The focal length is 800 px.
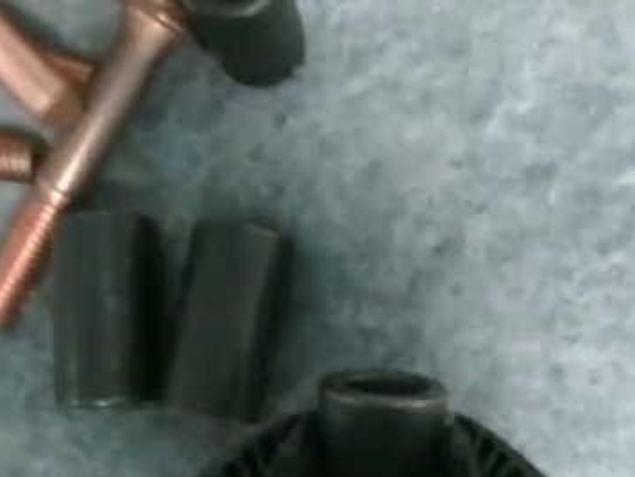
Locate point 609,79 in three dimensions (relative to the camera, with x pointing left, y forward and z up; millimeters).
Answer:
(-53, 145, 29)

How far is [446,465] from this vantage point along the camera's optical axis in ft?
0.372

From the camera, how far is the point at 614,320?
138 millimetres

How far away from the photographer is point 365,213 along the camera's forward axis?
150 mm

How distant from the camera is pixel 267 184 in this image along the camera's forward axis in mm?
155

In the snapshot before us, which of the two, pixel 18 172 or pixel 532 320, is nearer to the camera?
pixel 532 320

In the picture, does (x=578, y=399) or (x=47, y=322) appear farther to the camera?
(x=47, y=322)

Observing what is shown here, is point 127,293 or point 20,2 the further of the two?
point 20,2

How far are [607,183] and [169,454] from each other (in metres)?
0.094

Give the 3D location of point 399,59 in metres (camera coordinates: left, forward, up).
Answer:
(-0.016, 0.153, 0.034)

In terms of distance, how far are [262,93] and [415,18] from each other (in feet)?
0.106

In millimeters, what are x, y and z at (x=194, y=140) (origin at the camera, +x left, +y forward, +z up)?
(23, 159, 19)

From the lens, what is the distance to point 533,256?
0.466ft

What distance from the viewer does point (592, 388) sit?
0.448 ft

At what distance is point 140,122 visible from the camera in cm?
16.2

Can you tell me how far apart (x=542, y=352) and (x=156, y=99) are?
0.287 feet

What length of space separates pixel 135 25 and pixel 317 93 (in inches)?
1.36

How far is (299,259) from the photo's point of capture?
151mm

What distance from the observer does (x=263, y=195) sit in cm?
15.4

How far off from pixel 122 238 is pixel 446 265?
0.057m

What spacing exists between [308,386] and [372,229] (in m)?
0.031
